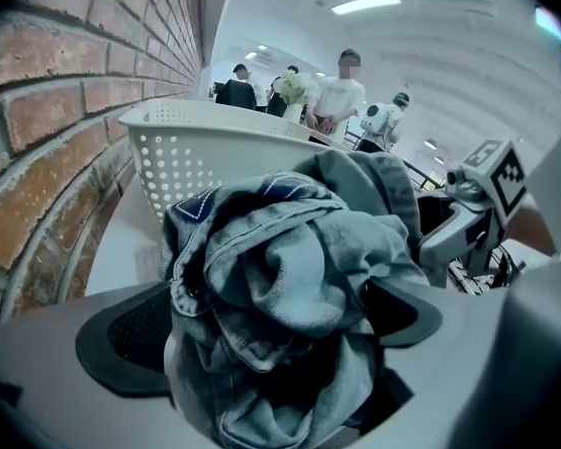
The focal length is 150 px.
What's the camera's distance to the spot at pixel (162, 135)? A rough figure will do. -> 8 centimetres
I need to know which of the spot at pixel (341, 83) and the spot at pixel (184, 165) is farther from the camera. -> the spot at pixel (341, 83)
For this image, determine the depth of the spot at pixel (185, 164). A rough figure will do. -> 11 centimetres
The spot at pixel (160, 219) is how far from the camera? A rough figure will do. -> 14 centimetres
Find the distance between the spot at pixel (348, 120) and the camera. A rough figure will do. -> 111 centimetres
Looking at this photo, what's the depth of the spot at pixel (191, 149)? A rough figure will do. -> 10 centimetres
